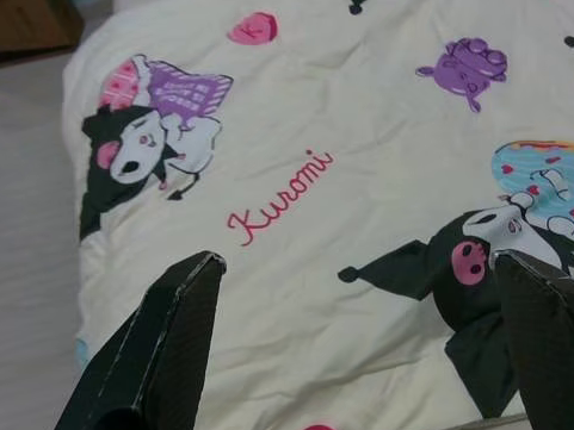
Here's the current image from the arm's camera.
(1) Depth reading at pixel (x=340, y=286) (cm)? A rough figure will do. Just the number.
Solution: 41
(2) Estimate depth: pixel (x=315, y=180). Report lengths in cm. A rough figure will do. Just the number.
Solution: 49
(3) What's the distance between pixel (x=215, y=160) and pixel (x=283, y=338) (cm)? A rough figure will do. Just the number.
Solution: 22
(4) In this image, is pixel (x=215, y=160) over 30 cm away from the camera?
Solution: yes
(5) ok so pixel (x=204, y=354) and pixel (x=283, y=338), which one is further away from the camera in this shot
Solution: pixel (x=283, y=338)
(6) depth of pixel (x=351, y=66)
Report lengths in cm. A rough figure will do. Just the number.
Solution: 59
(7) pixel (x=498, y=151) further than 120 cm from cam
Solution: no
